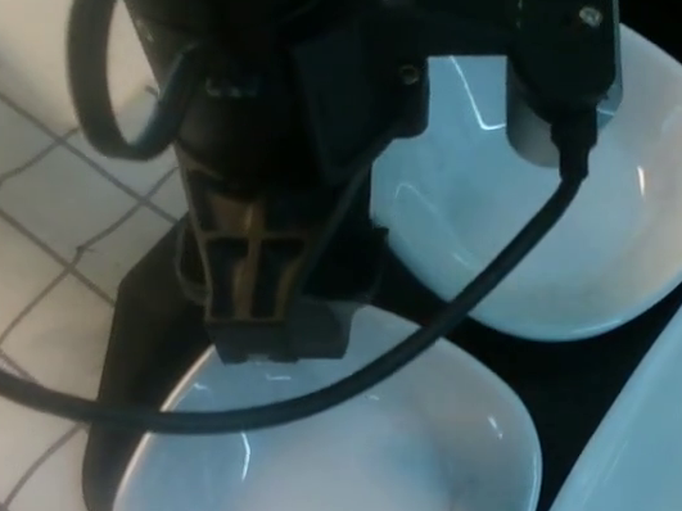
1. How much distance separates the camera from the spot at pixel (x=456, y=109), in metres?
0.444 metres
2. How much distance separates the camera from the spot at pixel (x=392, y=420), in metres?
0.404 metres
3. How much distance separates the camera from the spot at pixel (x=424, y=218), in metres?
0.429 metres
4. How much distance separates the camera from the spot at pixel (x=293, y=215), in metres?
0.302 metres
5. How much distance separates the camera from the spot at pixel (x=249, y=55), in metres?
0.274 metres
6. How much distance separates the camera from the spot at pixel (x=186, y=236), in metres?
0.313 metres
